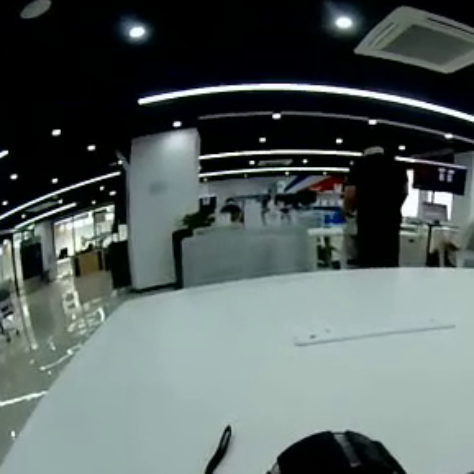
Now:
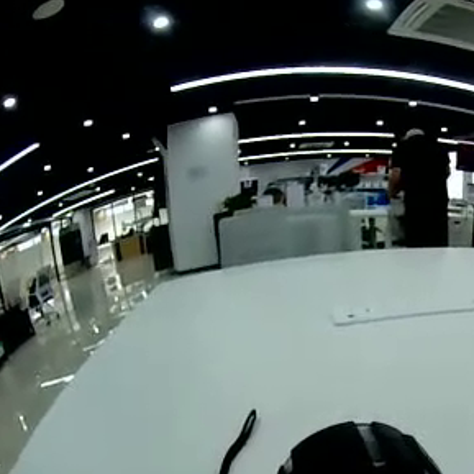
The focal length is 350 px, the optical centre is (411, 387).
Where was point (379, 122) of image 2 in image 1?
[339, 140]
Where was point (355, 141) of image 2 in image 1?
[313, 159]
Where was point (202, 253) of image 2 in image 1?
[161, 271]
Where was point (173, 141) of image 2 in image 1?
[136, 155]
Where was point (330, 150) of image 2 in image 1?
[288, 167]
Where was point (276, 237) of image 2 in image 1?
[235, 256]
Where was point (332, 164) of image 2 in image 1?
[289, 182]
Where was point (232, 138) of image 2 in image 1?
[193, 154]
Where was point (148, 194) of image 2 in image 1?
[108, 208]
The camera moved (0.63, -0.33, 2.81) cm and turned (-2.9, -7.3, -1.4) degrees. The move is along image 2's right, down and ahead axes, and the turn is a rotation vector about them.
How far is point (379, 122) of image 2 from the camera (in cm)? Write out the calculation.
Same point in image 1: (339, 140)
Lens distortion: too large to triangulate
Estimated depth ≈ 508.1 cm
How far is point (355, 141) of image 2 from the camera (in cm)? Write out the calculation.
Same point in image 1: (313, 159)
Lens distortion: too large to triangulate
Estimated depth ≈ 533.7 cm
